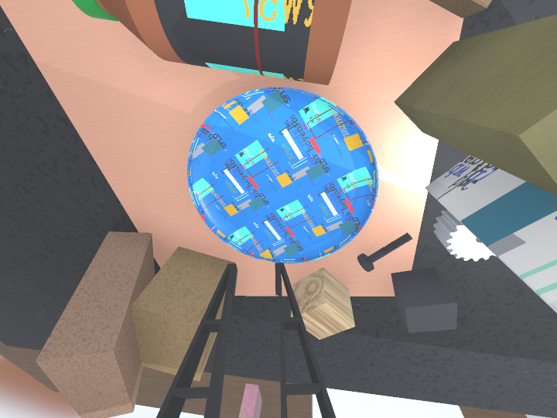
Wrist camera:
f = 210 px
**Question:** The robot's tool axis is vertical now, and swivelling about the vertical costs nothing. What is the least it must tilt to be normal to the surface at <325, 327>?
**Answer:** 0°

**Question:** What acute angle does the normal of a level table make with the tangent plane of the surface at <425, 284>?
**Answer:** 0°

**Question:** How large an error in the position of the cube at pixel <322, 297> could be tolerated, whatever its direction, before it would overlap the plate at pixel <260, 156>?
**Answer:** 2.7 centimetres

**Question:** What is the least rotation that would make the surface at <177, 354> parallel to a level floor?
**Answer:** 0°

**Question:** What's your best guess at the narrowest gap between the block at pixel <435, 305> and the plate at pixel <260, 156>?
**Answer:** 7.7 centimetres

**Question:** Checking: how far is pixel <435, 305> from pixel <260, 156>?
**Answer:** 21.2 centimetres

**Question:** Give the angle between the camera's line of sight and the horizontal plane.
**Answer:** 58°

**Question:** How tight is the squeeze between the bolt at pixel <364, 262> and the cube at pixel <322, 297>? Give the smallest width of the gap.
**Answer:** 4.1 centimetres

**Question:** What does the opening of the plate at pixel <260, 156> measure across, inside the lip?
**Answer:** 16.7 centimetres

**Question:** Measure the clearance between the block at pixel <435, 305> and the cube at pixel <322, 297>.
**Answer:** 5.1 centimetres

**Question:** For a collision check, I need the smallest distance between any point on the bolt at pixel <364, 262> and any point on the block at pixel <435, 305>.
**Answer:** 3.1 centimetres

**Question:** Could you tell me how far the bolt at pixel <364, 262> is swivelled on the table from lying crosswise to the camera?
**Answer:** 50°

